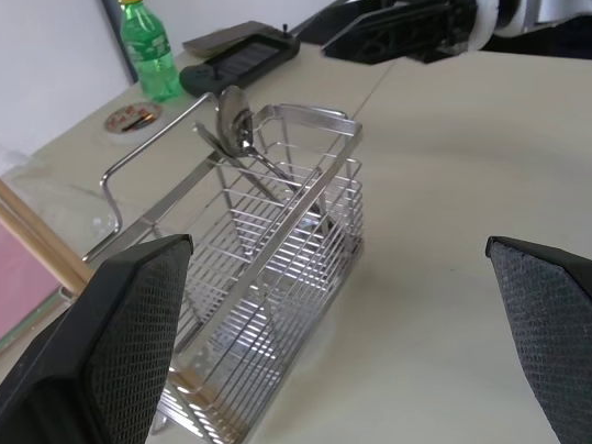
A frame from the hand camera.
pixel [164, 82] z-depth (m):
0.64
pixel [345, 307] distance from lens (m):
0.35
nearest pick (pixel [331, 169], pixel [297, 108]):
pixel [331, 169]
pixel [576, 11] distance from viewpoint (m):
0.27
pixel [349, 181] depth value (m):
0.31
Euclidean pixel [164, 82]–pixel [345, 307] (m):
0.46
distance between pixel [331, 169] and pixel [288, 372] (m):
0.15
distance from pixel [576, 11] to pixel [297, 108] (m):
0.19
